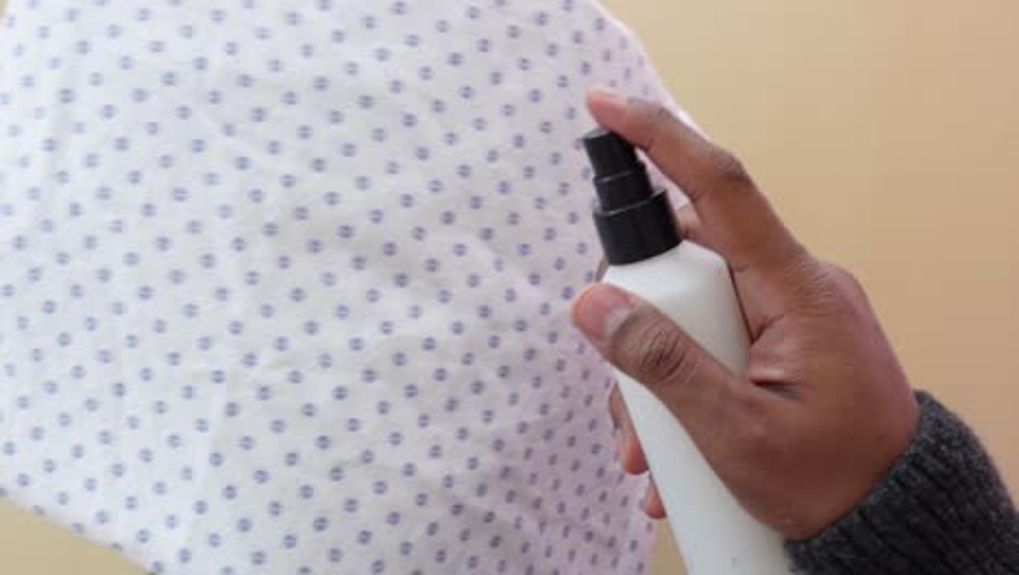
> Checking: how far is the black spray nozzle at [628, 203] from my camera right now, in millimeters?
Roughly 491mm from the viewpoint.
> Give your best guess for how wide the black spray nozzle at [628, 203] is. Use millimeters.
Looks like 24mm.
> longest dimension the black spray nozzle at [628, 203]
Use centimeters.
It comes to about 4.6cm.
